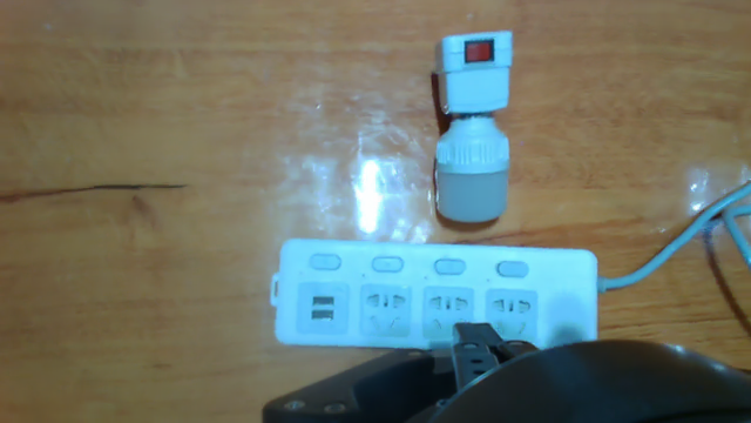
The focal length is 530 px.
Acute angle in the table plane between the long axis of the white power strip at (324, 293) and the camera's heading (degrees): 87 deg
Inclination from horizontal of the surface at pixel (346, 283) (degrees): 1 deg
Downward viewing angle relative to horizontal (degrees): 84 deg
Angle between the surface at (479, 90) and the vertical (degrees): 61 deg
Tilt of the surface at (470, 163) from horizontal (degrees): 15 deg
